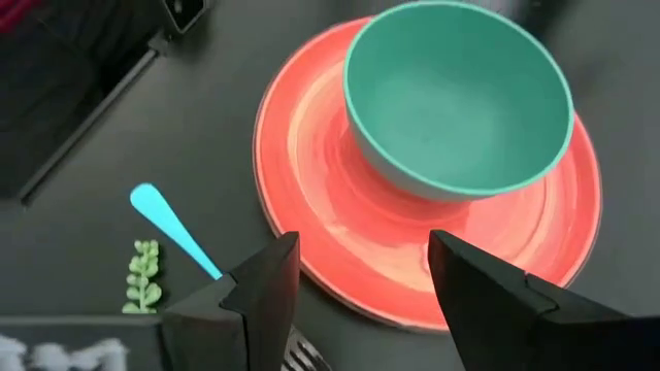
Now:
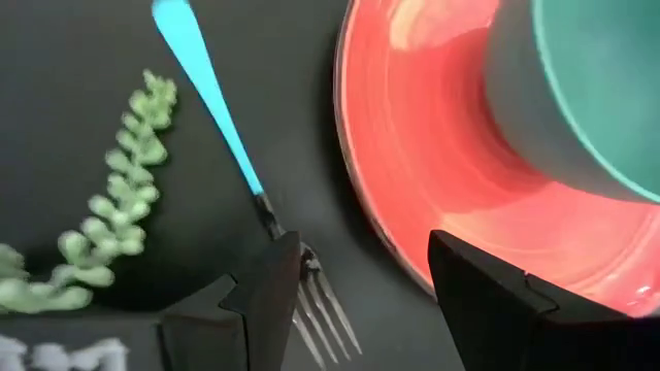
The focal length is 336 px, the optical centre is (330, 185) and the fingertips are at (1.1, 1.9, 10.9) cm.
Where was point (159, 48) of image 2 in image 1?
[139, 221]
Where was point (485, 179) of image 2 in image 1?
[404, 218]
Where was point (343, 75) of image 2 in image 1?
[263, 190]
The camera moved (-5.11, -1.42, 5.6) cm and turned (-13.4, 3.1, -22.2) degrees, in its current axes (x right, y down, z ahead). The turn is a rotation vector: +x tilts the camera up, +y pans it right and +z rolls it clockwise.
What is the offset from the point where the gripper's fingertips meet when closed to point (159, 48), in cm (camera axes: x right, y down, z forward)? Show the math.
Same point in image 1: (139, 221)
Lens distortion: small
With the camera's turn undone = (139, 221) rotated by (13.4, -3.1, 22.2) degrees = (125, 60)
Shift in x = 125 - 159 = -34 px
Pixels from centre = 125 - 330 = -205 px
Depth = (focal length * move right - pixels from centre * move ahead) / shift = (336 * (-5.11) - (-205) * 5.6) / (-34) = (-1716.96 - (-1148)) / (-34) = -568.96 / (-34) = 16.7 cm
Right of the camera: about -8.6 cm
Down from the camera: about -6.9 cm
From the fingertips = (right, down, depth) - fingertips = (-8.6, -6.9, 16.7) - (1.1, 1.9, 10.9) = (-9.7, -8.8, 5.8) cm
If I closed now, would that point be between the fingertips? no
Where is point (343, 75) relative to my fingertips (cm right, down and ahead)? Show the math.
Same point in image 1: (263, 190)
Lens distortion: small
With the camera's turn undone = (263, 190) rotated by (13.4, -3.1, 22.2) degrees = (260, 81)
Shift in x = 260 - 343 = -83 px
Pixels from centre = 260 - 330 = -70 px
Depth = (focal length * move right - pixels from centre * move ahead) / shift = (336 * (-5.11) - (-70) * 5.6) / (-83) = (-1716.96 - (-392)) / (-83) = -1324.96 / (-83) = 16.0 cm
Right of the camera = (x - centre x) * depth / focal length = (343 - 330) * 16.0 / 336 = 0.6 cm
Down from the camera = (y - centre y) * depth / focal length = (75 - 185) * 16.0 / 336 = -5.2 cm
From the fingertips = (right, down, depth) - fingertips = (0.6, -5.2, 16.0) - (1.1, 1.9, 10.9) = (-0.5, -7.1, 5.1) cm
If I closed now, would that point be between the fingertips? no
